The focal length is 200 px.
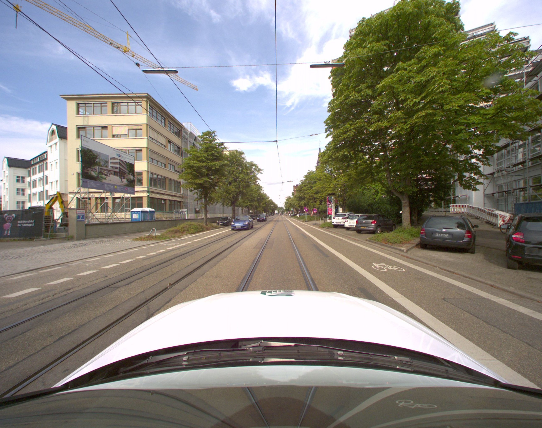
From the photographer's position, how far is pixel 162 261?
687cm

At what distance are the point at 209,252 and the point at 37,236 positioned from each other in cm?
1287

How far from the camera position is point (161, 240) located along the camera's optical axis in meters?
13.8

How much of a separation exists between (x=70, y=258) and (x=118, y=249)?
84.2 inches

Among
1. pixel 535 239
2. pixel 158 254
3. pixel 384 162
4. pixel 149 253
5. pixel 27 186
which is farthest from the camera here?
pixel 27 186

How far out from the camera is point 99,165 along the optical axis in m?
15.3

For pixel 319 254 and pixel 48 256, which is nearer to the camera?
pixel 319 254

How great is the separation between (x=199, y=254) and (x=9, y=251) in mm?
9017

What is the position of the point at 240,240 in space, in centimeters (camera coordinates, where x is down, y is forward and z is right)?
(152, 1206, -176)

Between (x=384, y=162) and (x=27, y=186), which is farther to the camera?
(x=27, y=186)

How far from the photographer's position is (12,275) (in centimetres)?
593

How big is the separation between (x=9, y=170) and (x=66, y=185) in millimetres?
45496

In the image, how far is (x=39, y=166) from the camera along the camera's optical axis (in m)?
61.3

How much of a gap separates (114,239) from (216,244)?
26.4 ft

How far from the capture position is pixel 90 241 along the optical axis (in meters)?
12.8

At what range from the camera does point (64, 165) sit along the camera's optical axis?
42.2 meters

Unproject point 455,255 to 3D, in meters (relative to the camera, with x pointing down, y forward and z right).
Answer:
(1.47, 7.15, 6.58)

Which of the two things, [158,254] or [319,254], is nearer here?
[319,254]

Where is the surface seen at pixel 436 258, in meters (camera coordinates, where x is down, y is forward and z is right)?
(1.49, 6.83, 5.63)

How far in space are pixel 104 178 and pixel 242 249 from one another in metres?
14.0

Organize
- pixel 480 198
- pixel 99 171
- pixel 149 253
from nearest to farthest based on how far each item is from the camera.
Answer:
pixel 149 253, pixel 99 171, pixel 480 198

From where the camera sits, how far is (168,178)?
4054 cm

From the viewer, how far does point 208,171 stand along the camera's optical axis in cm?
2324
